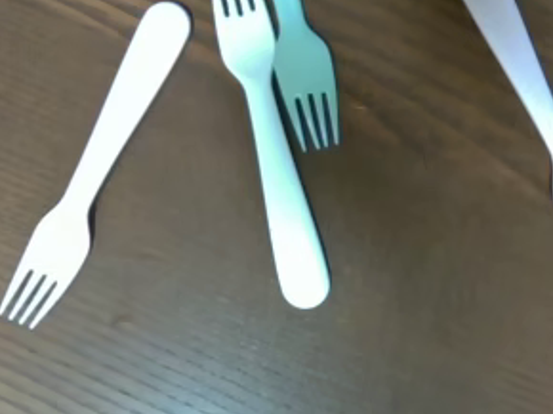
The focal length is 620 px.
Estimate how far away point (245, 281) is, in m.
0.29
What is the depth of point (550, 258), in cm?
29.0
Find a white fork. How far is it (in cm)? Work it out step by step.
Location: (54, 258)
Endpoints: (20, 322), (178, 6)
Size in pixels = sqrt((178 - 20)^2 + (322 - 6)^2) = 353 px
Physical size: about 16.3 cm
Distance = focal length * physical size / size in pixels = 620 * 16.3 / 353 = 28.6 cm
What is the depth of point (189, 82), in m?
0.29
